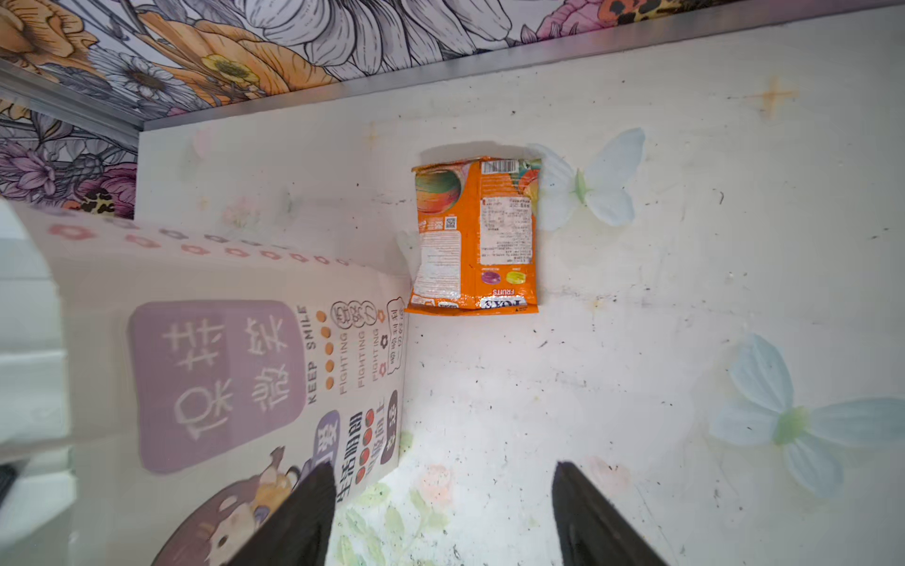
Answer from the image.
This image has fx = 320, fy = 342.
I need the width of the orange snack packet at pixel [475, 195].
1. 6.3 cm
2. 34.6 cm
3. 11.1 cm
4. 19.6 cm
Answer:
3. 11.1 cm
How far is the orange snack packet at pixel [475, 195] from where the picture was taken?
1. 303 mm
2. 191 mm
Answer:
1. 303 mm
